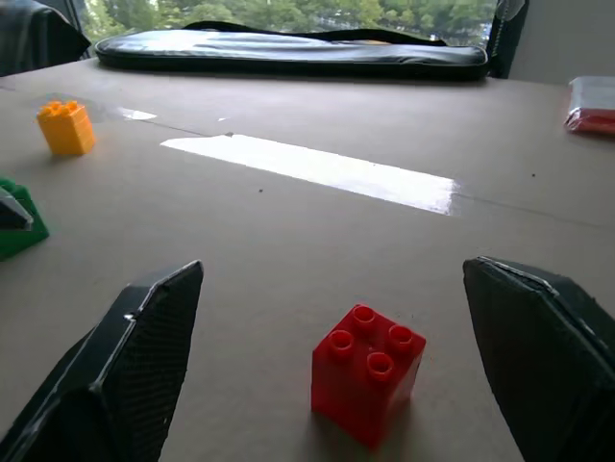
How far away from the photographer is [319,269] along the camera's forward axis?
0.744 feet

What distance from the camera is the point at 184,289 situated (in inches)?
3.44

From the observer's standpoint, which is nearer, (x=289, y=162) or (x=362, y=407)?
(x=362, y=407)

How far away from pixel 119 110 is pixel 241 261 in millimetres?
342

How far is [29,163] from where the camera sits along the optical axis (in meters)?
0.346

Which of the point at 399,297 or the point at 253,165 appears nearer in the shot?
the point at 399,297

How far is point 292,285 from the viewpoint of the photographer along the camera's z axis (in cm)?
21.5

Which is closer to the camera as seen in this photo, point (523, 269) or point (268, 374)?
point (523, 269)

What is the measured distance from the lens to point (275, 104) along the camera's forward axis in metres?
0.485

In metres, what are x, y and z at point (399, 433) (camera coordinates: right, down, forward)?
(0.038, 0.080, 0.146)

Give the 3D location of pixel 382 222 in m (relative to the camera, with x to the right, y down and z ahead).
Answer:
(0.057, -0.005, 0.267)

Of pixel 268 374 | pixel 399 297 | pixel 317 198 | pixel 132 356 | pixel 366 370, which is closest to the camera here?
pixel 132 356

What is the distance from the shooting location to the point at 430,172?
32.8 centimetres

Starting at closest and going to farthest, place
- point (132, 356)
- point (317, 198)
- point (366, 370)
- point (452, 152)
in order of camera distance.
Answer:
1. point (132, 356)
2. point (366, 370)
3. point (317, 198)
4. point (452, 152)

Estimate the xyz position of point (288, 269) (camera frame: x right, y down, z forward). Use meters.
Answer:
(-0.008, 0.024, 0.227)

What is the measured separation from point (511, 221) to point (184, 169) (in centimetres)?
26.4

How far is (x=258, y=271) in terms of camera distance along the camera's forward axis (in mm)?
225

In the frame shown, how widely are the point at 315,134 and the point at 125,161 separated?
19.0 centimetres

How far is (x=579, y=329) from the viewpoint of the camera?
0.062 metres

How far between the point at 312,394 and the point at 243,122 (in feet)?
1.127

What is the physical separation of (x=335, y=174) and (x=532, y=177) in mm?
167

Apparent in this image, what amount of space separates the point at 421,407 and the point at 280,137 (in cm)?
30.4

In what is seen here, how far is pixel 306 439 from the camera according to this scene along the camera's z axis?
0.474 ft
